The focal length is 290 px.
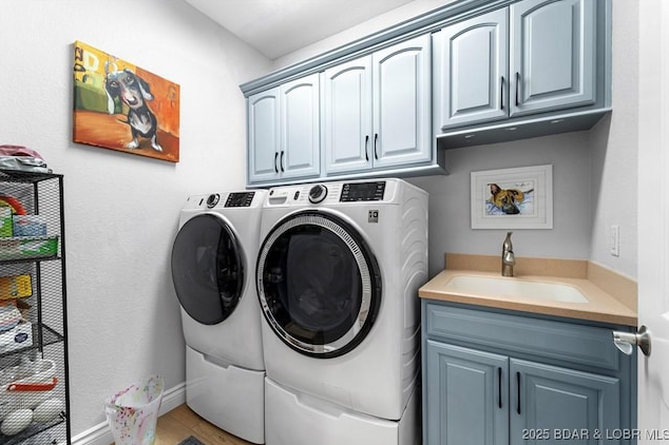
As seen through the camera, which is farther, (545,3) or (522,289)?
(522,289)

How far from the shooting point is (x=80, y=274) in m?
1.52

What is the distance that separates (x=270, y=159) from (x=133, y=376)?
5.39ft

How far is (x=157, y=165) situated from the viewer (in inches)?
73.1

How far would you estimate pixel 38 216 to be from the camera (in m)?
1.20

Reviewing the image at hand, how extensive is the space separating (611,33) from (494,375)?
4.96ft

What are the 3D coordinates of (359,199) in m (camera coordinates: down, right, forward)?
(-0.10, 0.11, 1.29)

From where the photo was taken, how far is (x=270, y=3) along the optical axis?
6.58ft

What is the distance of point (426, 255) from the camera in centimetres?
167

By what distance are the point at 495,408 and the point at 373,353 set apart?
0.54m

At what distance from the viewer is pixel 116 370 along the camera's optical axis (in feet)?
5.45

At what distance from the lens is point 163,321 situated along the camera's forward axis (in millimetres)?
1900

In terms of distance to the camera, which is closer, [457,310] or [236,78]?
[457,310]

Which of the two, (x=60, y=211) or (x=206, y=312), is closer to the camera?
(x=60, y=211)

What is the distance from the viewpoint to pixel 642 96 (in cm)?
63

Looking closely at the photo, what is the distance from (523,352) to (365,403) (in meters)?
0.68

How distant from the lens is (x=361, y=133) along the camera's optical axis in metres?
1.82

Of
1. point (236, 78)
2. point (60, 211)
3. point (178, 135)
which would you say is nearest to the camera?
point (60, 211)

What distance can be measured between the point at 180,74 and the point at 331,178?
124 centimetres

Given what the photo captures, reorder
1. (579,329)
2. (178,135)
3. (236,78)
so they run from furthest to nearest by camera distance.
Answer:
(236,78) > (178,135) > (579,329)

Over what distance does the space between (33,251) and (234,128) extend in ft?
5.03

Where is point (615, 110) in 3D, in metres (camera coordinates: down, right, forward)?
(-0.47, 1.17, 1.20)

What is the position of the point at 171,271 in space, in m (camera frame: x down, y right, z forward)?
(0.31, -1.04, 1.86)
